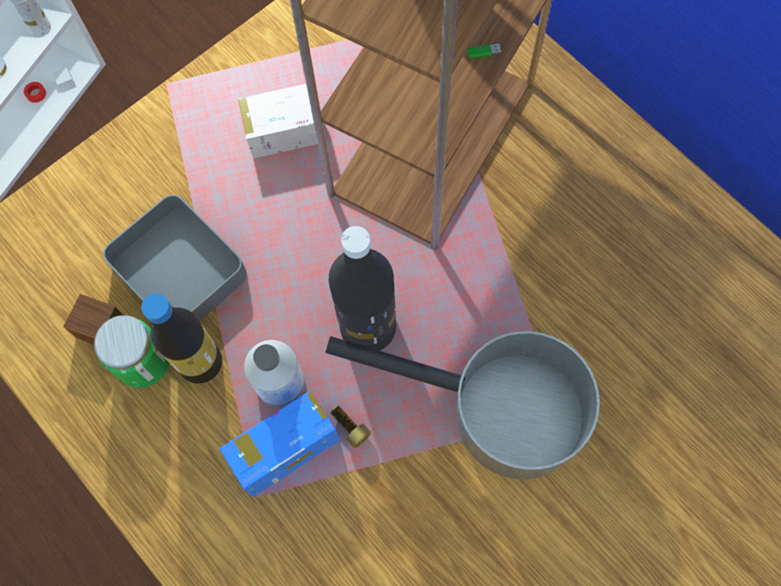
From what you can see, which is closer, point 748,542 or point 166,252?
point 748,542

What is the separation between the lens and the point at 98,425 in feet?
3.978

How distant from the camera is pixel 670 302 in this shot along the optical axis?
4.110 feet

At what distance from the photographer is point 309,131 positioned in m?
1.305

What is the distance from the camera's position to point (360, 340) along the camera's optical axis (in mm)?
1183

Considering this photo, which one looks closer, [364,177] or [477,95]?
[477,95]

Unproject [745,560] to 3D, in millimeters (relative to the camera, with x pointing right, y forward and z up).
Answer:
(436, 1139, -329)

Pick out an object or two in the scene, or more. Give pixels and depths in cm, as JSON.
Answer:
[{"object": "bottle", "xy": [363, 291], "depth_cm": 104.1}, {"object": "jar", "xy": [130, 352], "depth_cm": 113.9}]

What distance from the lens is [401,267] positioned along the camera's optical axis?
1277 mm

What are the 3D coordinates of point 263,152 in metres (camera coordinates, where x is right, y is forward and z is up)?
(-0.182, 1.328, 0.202)

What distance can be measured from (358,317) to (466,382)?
0.196m

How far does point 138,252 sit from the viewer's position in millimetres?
1289

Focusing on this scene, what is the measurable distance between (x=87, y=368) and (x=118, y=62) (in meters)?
1.484

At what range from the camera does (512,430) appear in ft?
3.917

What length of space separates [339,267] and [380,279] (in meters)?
0.047

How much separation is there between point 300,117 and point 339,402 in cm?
40.0

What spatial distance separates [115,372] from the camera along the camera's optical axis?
1.151 m
